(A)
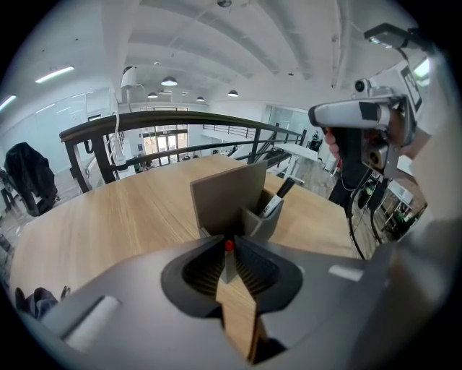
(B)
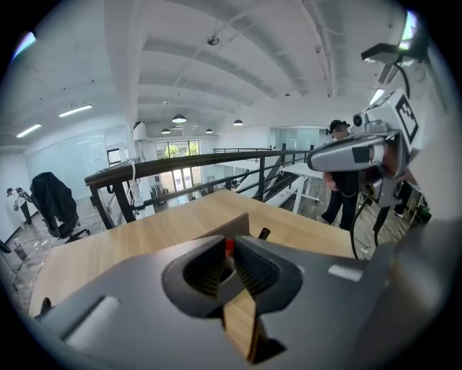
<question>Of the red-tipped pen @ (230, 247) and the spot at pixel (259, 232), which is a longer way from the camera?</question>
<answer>spot at pixel (259, 232)</answer>
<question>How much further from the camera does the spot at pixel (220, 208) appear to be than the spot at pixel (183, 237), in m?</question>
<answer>0.20</answer>
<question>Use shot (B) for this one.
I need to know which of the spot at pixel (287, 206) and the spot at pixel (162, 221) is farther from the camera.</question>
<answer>spot at pixel (287, 206)</answer>
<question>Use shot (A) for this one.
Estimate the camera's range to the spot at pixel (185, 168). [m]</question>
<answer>0.49</answer>
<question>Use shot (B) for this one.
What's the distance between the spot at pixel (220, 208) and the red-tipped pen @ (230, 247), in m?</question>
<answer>0.47</answer>
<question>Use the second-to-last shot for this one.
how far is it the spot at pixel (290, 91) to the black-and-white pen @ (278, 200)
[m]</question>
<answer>5.65</answer>
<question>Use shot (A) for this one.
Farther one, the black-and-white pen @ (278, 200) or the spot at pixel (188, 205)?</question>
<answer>spot at pixel (188, 205)</answer>
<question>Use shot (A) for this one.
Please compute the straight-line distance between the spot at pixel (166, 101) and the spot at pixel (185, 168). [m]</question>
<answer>6.49</answer>
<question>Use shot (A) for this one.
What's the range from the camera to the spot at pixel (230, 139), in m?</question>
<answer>6.03</answer>
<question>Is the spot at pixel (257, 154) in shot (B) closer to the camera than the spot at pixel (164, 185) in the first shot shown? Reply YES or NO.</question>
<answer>NO</answer>
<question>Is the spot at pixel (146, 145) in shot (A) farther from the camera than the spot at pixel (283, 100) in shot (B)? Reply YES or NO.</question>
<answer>YES</answer>
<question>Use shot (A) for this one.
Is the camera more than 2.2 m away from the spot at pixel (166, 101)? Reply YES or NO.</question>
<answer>YES</answer>
